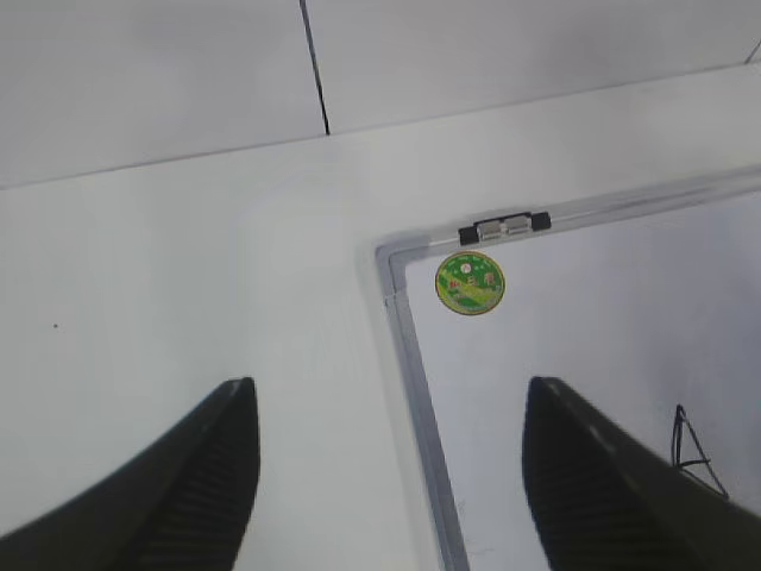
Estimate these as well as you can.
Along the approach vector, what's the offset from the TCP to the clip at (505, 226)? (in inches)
Ignoring sideways offset, the clip at (505, 226) is ahead of the fingertips along the tool axis by 13.7 inches.
